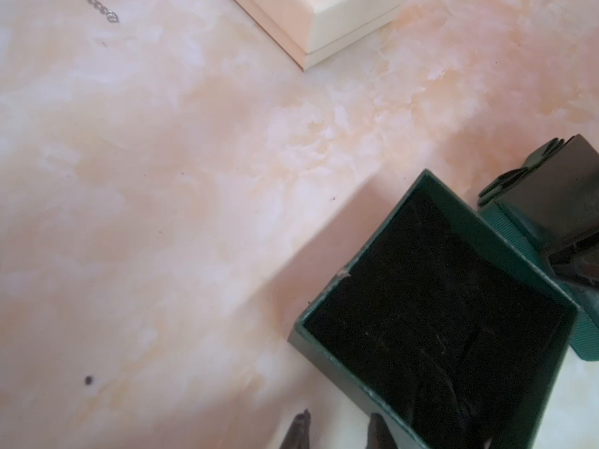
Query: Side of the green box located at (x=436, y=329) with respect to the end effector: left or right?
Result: right
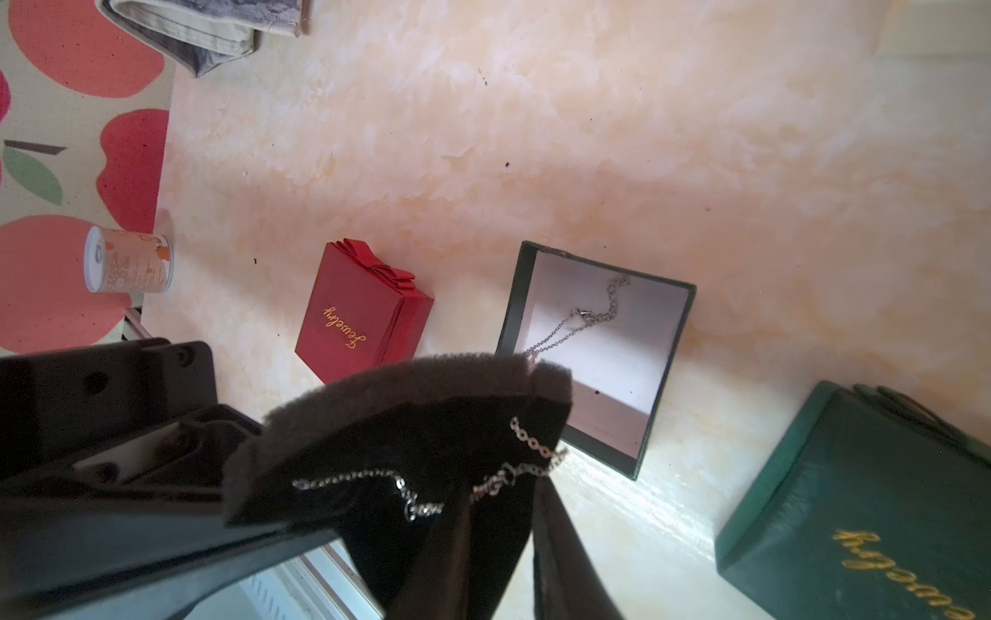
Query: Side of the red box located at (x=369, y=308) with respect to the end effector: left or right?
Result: left
